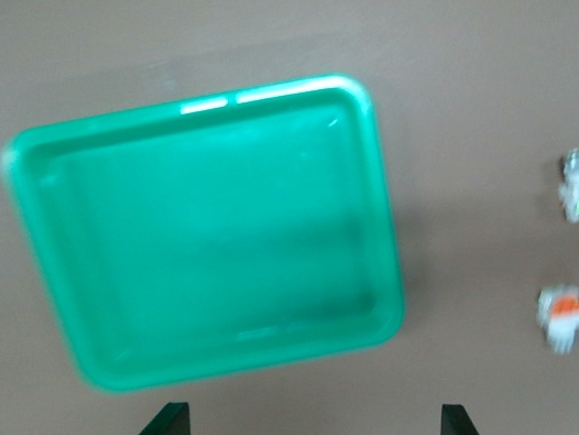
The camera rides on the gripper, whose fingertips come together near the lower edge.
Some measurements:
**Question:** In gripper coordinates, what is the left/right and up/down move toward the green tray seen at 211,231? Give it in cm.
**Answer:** 12.3 cm left, 5.9 cm up

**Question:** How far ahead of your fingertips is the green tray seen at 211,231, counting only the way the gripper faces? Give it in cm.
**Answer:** around 27.3 cm

